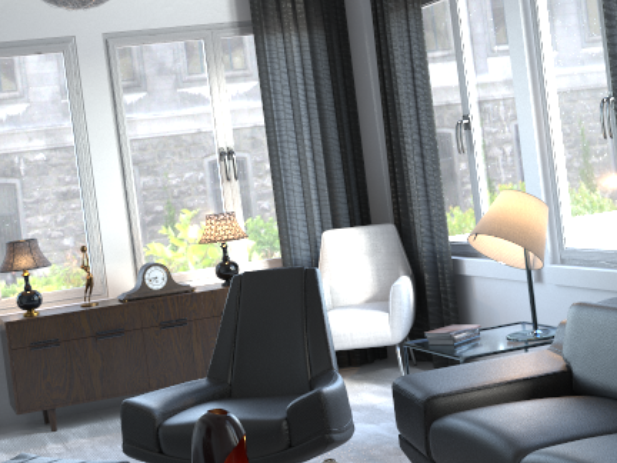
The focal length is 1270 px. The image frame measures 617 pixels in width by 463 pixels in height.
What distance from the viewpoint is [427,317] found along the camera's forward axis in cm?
722

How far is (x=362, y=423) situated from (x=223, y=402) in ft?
3.83

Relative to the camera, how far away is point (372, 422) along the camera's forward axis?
19.2ft

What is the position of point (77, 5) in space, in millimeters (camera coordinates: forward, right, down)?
(5528, -1012, -994)

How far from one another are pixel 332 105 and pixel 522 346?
2.80 metres

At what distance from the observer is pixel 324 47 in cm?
740

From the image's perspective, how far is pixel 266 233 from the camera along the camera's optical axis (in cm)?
744

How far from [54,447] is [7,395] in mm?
912

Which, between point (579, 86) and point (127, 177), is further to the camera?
point (127, 177)

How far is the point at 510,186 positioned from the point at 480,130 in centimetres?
40

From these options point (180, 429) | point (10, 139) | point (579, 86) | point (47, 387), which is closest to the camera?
point (180, 429)

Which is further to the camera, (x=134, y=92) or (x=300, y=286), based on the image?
(x=134, y=92)

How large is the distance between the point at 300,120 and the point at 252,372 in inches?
102

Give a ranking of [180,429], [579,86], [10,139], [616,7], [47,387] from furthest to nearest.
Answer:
1. [10,139]
2. [47,387]
3. [579,86]
4. [616,7]
5. [180,429]

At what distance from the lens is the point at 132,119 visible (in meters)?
7.17

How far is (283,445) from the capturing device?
4437 mm

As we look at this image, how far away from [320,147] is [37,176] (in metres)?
1.62

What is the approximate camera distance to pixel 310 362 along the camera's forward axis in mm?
4962

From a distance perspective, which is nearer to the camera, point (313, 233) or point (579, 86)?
point (579, 86)

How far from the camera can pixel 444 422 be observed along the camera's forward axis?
4.14m

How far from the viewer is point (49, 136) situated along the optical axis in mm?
7025

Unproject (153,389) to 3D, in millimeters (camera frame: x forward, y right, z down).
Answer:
(6715, -821, 835)

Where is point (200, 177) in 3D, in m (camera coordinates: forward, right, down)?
(7.30, -0.62, -0.31)
